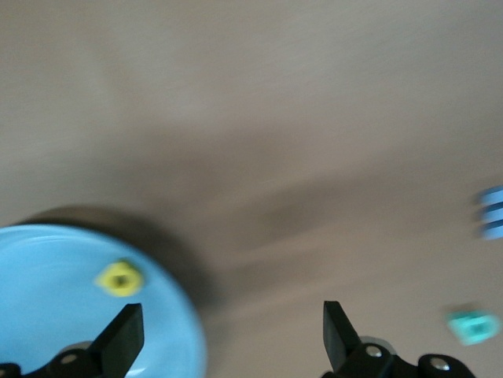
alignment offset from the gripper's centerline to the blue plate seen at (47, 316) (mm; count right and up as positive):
(-148, -39)
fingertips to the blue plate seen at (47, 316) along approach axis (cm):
6.4
